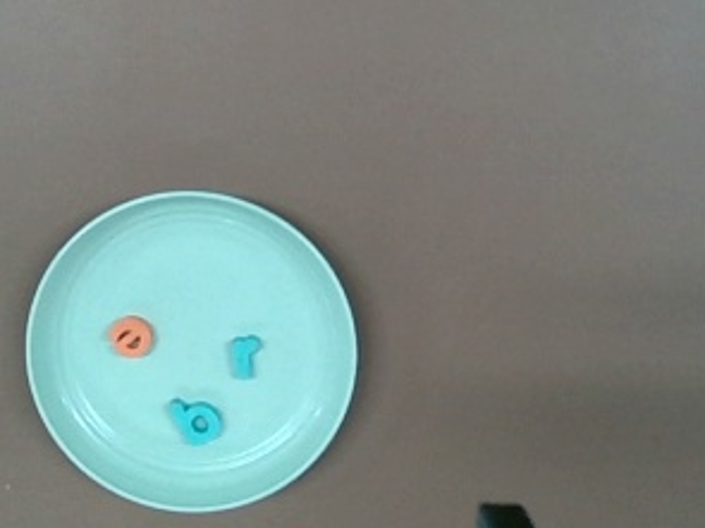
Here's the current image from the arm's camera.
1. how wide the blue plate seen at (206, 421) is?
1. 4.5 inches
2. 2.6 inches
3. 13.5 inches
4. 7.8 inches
4. 7.8 inches
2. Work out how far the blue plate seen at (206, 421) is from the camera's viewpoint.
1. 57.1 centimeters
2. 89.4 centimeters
1. 57.1 centimeters
